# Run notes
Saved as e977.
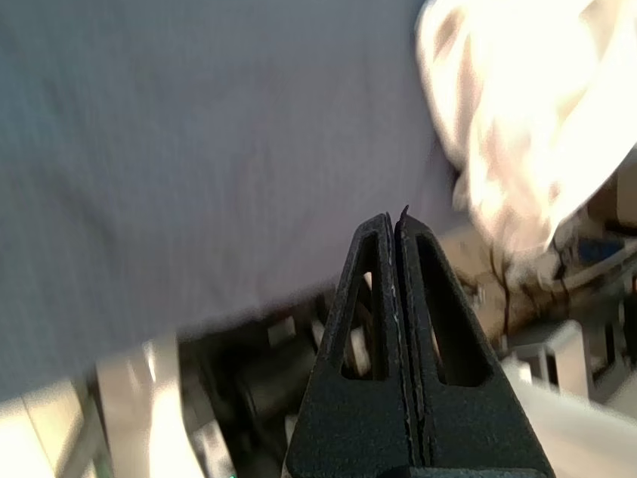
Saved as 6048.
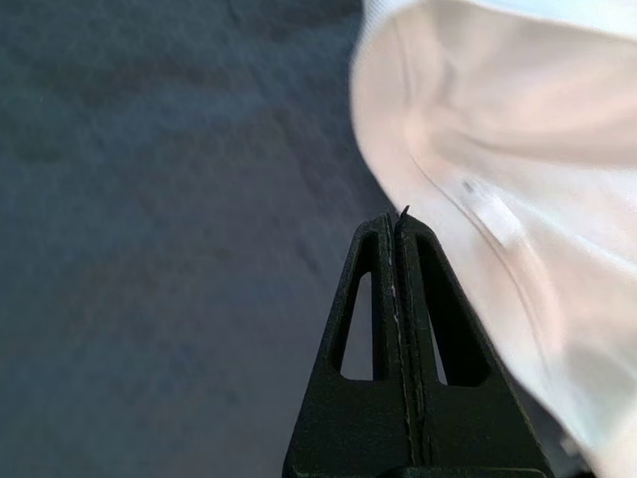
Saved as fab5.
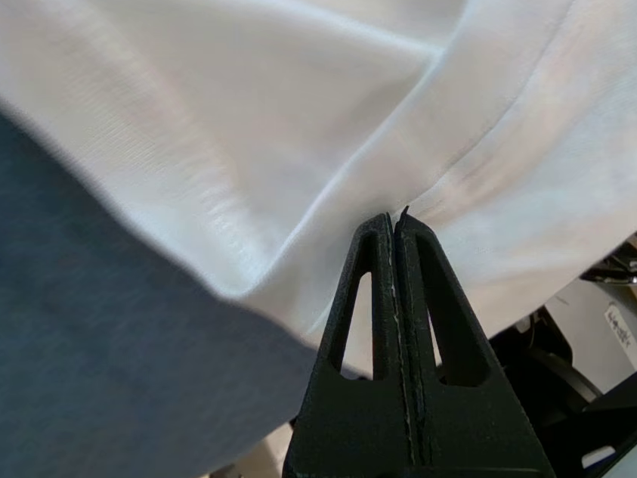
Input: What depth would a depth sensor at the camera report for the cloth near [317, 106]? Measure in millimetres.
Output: 139 millimeters
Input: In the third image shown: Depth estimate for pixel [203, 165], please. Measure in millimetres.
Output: 143 millimeters
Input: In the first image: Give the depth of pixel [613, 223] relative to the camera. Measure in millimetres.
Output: 1361 millimeters
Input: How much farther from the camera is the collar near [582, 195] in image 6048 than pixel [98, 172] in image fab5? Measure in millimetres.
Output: 27 millimeters
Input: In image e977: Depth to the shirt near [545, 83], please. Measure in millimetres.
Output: 275 millimeters
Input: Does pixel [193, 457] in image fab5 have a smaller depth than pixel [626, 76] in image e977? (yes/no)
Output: yes
